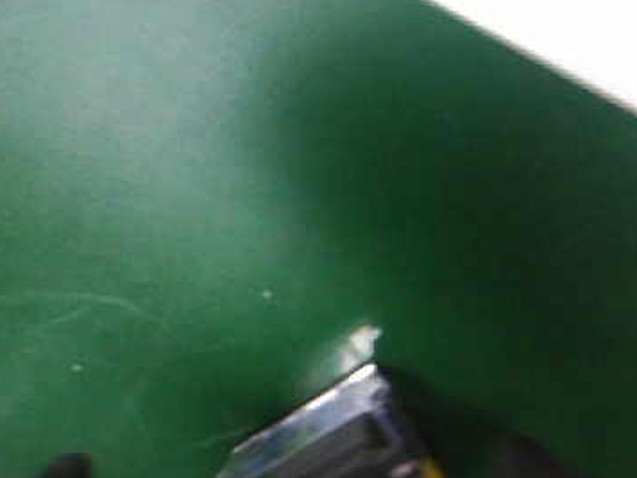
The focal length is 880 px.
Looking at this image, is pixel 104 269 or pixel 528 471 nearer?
pixel 528 471

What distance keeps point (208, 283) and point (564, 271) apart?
0.06 metres

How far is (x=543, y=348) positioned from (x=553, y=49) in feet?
0.30

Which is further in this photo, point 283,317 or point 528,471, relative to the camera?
point 283,317

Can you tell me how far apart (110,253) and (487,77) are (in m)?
0.07

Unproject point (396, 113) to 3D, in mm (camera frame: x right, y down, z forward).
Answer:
(13, -21, 150)

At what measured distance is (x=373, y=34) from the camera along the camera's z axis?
148mm

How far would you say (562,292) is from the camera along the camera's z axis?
15.4cm

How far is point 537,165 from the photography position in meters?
0.15

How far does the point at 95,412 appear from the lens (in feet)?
0.53

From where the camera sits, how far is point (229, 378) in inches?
6.25

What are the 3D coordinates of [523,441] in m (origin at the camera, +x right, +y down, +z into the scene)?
(0.027, 0.026, 0.115)

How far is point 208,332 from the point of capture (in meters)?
0.16

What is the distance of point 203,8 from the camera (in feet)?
0.49

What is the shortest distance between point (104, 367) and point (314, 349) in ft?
0.13

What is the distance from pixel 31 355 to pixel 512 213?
90 mm

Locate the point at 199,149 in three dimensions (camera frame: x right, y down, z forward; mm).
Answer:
(-21, -15, 152)

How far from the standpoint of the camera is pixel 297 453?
0.443 ft

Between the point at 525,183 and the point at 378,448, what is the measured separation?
0.05 meters

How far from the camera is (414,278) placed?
0.15 metres

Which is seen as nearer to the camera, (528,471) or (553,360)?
(528,471)
